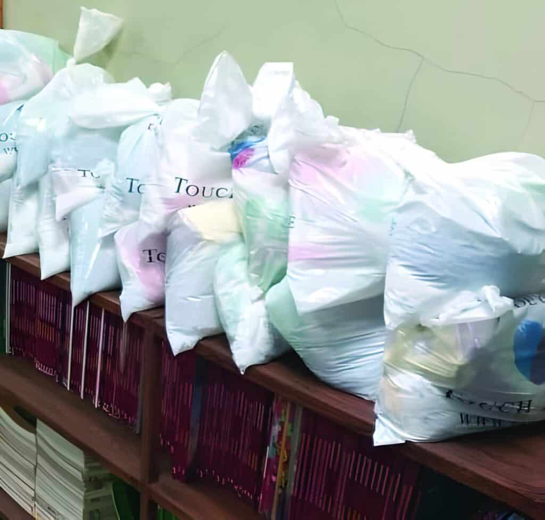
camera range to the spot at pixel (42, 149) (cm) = 185
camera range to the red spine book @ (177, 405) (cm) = 170
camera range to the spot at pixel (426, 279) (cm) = 127
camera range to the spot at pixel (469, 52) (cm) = 156
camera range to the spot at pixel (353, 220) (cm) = 136
